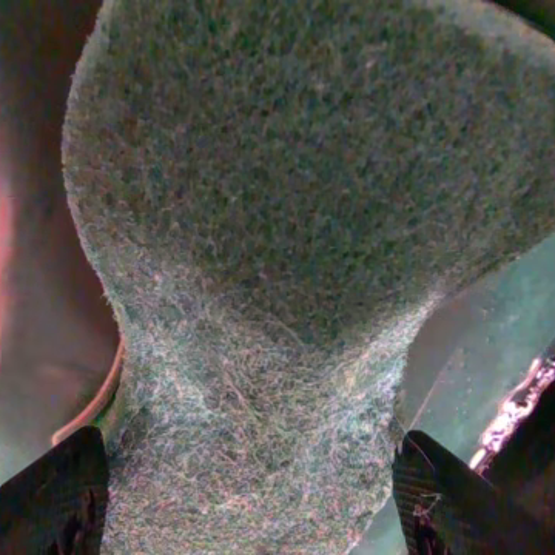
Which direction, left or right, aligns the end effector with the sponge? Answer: right
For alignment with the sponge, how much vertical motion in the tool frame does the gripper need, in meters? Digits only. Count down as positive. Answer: -0.058
